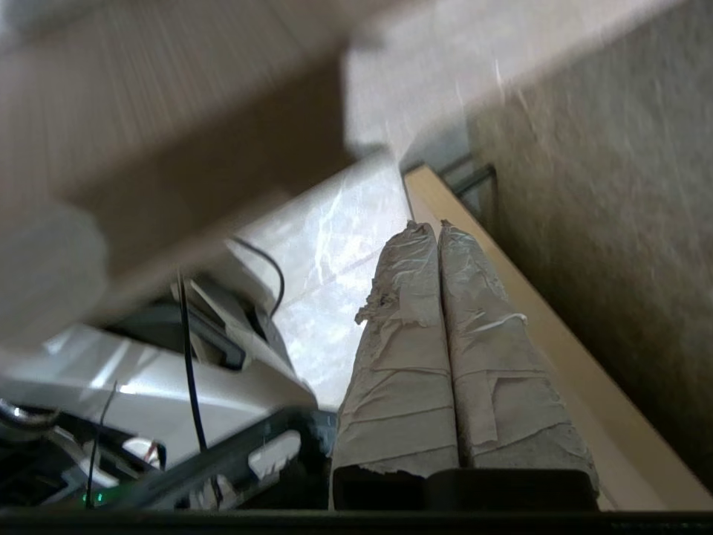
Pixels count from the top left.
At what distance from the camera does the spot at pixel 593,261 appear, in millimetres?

Around 570 millimeters

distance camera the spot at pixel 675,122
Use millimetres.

Around 340 millimeters

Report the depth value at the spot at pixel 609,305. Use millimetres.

Around 590 millimeters

